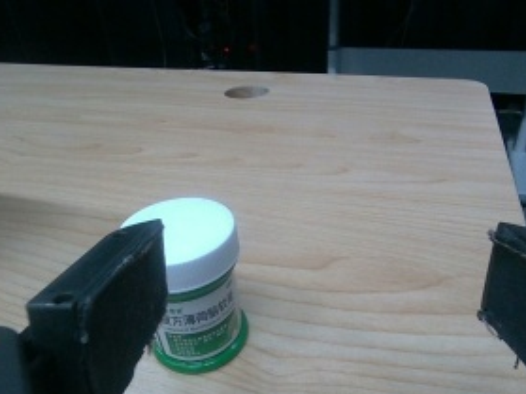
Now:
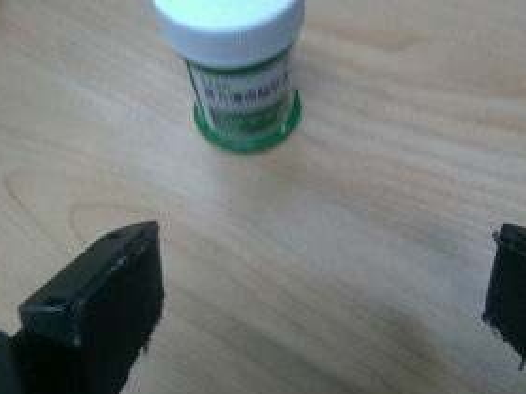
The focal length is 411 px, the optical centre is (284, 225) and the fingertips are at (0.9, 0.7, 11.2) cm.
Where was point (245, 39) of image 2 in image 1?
[193, 268]
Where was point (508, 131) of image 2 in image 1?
[427, 315]
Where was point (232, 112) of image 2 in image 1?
[186, 332]
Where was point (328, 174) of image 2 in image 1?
[282, 379]
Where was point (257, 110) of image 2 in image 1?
[208, 327]
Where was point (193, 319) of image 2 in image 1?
out of view
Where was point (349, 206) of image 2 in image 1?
out of view
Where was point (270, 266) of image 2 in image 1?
out of view
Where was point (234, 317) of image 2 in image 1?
out of view
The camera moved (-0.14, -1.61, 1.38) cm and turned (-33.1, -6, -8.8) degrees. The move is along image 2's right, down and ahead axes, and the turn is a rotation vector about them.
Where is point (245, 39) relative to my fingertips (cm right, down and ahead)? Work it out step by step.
Match in image 1: (193, 268)
Lens distortion: small
Corrected for the turn = (193, 268) rotated by (33.1, 6, 8.8) degrees = (244, 3)
Shift in y = 3 − 39 = -36 px
Pixels from centre = 3 − 225 = -222 px
Depth = (focal length × move down − pixels from centre × move ahead) ÷ shift = (411 × (-1.61) − (-222) × 1.38) ÷ (-36) = (-661.71 − (-306.36)) ÷ (-36) = -355.35 ÷ (-36) = 9.9 cm
Right of the camera = (x − centre x) × depth ÷ focal length = (245 − 284) × 9.9 ÷ 411 = -0.9 cm
Down from the camera = (y − centre y) × depth ÷ focal length = (39 − 225) × 9.9 ÷ 411 = -4.5 cm
Offset = (right, down, depth) − fingertips = (-0.9, -4.5, 9.9) − (0.9, 0.7, 11.2) = (-1.8, -5.2, -1.3) cm
Would closing now pinch that exact spot? no
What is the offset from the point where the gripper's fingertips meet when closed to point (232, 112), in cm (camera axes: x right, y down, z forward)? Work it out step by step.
Match in image 1: (186, 332)
Lens distortion: small
Corrected for the turn = (186, 332) rotated by (33.1, 6, 8.8) degrees = (233, 75)
Shift in y = 75 − 112 = -37 px
Pixels from centre = 75 − 225 = -150 px
Depth = (focal length × move down − pixels from centre × move ahead) ÷ shift = (411 × (-1.61) − (-150) × 1.38) ÷ (-37) = (-661.71 − (-207)) ÷ (-37) = -454.71 ÷ (-37) = 12.3 cm
Right of the camera = (x − centre x) × depth ÷ focal length = (232 − 284) × 12.3 ÷ 411 = -1.6 cm
Down from the camera = (y − centre y) × depth ÷ focal length = (112 − 225) × 12.3 ÷ 411 = -3.4 cm
Offset = (right, down, depth) − fingertips = (-1.6, -3.4, 12.3) − (0.9, 0.7, 11.2) = (-2.5, -4.1, 1.1) cm
Would closing now pinch that exact spot? no
